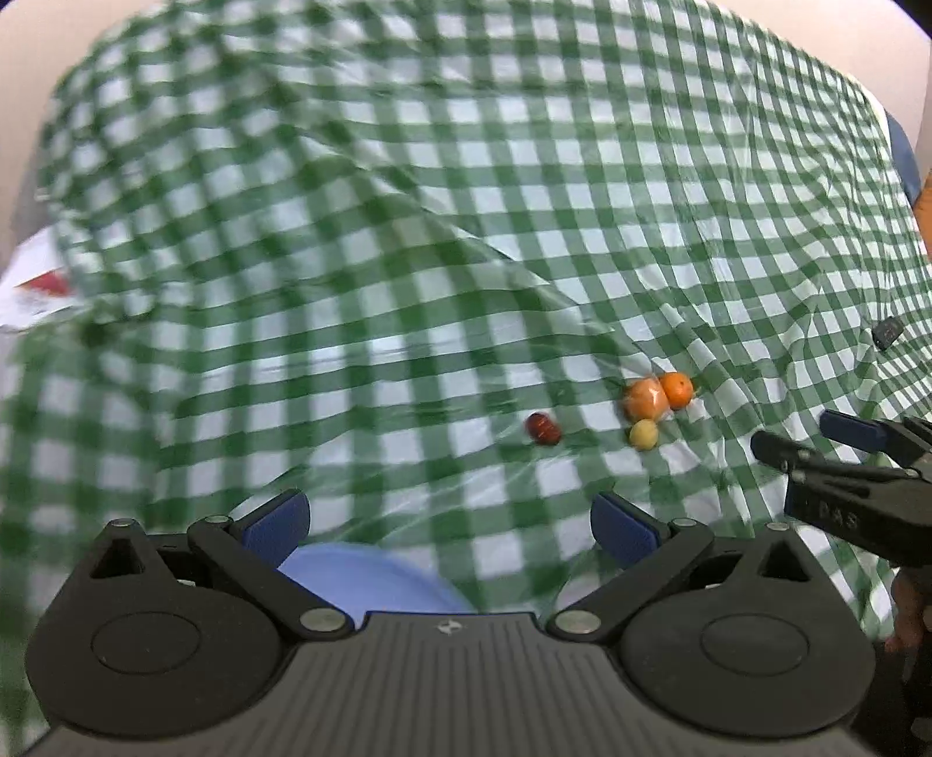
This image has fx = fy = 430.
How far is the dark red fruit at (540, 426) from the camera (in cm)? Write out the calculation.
True span: about 3.4 cm
Edges: (529, 415), (556, 444)
Span in the image = sqrt((556 - 529)^2 + (444 - 415)^2) = 40 px
Distance = focal length * true span / span in the image = 430 * 3.4 / 40 = 36.5 cm
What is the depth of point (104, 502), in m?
0.24
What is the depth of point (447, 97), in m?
0.41
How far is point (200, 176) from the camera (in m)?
0.36
